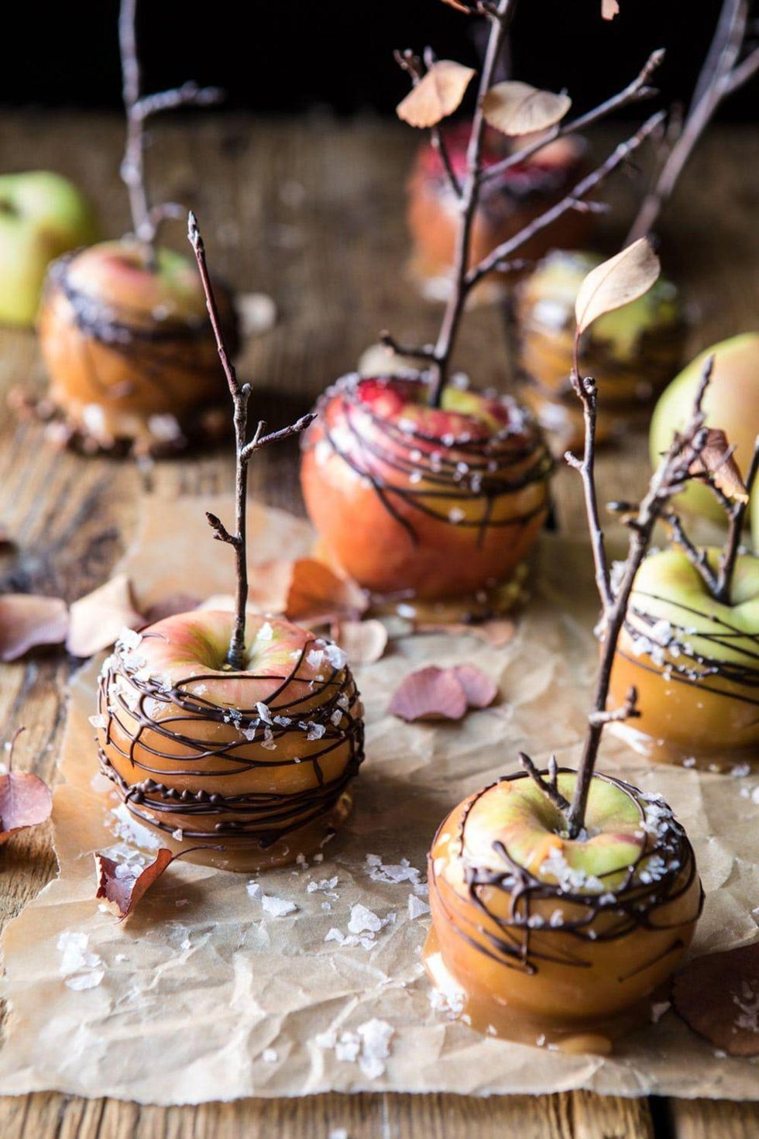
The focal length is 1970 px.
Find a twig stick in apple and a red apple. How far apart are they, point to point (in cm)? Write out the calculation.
Twig stick in apple: pixel (239, 455), depth ≈ 55.4 cm
Red apple: pixel (231, 737), depth ≈ 57.1 cm
Difference across the image ≈ 8.1 cm
Depth difference = 57.1 - 55.4 = 1.7 cm
Distance = √(difference across the image² + depth difference²) = √(8.1² + 1.7²) = 8.3 cm
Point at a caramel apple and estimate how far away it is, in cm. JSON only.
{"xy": [585, 831], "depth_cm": 53.9}
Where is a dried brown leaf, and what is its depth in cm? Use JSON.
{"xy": [616, 283], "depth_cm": 52.1}
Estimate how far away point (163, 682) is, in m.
0.575
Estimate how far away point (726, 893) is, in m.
0.590
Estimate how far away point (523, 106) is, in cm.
62.0
